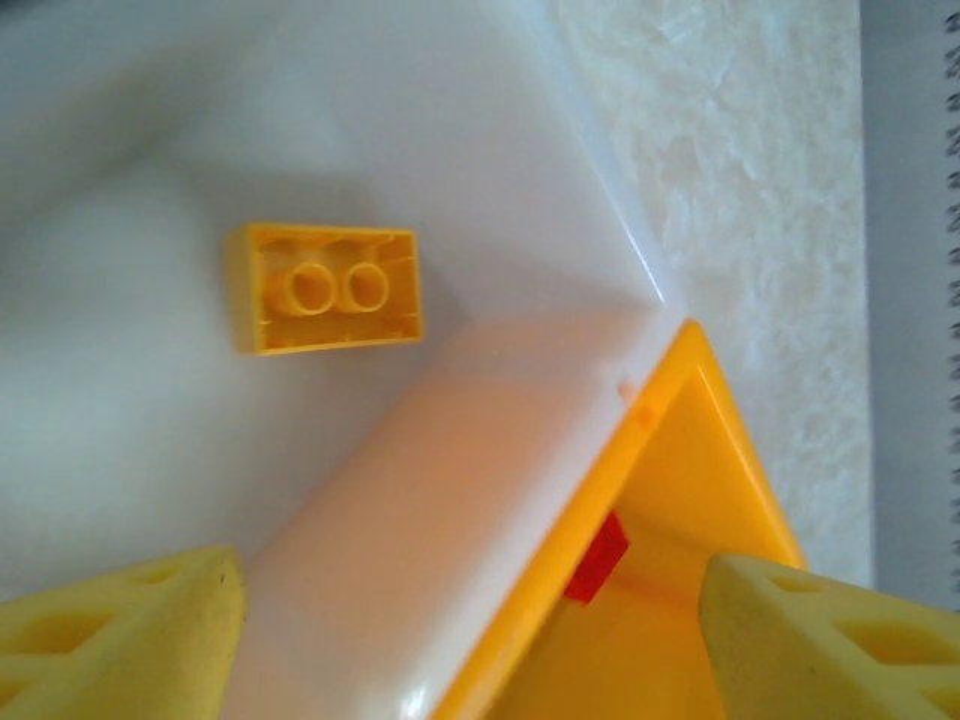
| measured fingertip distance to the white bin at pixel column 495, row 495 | 3.6 cm |
